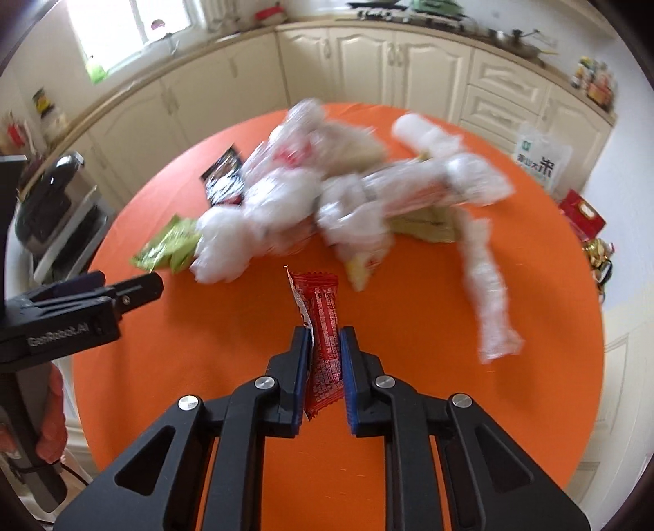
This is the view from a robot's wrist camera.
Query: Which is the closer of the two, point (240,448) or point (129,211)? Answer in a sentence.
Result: Weighing point (240,448) against point (129,211) for camera distance, the nearer is point (240,448).
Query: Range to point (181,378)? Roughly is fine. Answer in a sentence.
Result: Relative to the camera, point (181,378) sits at a depth of 147 mm.
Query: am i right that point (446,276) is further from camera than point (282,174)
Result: Yes.
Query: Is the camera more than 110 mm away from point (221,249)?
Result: Yes.
